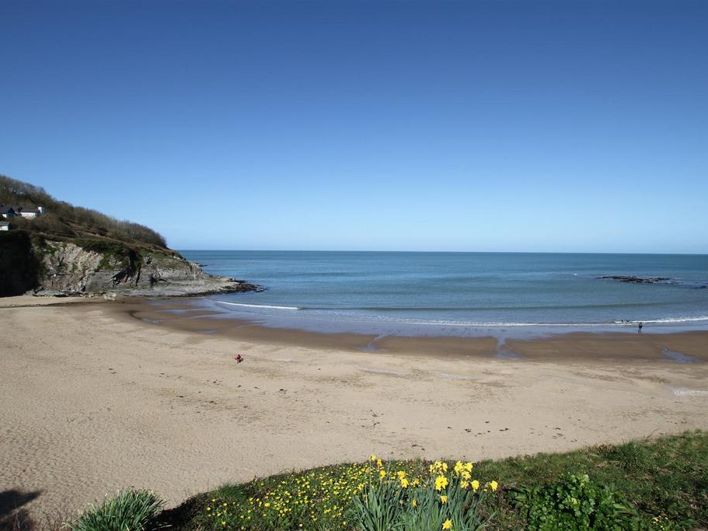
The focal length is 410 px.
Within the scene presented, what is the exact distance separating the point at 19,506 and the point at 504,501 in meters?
8.52

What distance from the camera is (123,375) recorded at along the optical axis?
52.0 ft

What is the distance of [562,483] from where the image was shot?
6.59 m

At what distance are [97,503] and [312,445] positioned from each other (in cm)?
440

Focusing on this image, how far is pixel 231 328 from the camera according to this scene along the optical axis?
27.3 metres

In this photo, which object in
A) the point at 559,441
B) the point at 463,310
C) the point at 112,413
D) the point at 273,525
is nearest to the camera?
the point at 273,525

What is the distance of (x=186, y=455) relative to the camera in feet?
31.5

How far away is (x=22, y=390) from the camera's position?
13.9m

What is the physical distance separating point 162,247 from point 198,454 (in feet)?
212

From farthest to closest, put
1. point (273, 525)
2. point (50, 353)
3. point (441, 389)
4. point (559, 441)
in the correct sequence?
point (50, 353), point (441, 389), point (559, 441), point (273, 525)

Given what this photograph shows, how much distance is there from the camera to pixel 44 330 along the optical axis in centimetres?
2433

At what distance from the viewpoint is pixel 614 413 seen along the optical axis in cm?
1210

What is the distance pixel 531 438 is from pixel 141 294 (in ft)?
143

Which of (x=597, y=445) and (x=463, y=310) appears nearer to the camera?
(x=597, y=445)

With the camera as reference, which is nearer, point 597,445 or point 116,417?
point 597,445

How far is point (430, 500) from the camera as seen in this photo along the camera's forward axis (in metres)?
5.34

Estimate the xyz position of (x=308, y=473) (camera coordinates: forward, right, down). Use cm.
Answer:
(800, -87, 400)

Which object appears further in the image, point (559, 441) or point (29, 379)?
point (29, 379)

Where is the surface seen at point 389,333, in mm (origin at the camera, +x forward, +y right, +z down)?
(26033, 2289, 4331)

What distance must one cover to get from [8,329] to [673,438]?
31110mm

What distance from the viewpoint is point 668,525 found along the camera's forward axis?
17.8 ft

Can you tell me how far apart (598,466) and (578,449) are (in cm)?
112

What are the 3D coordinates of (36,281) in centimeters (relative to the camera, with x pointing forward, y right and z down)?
(4169, -3119, 164)
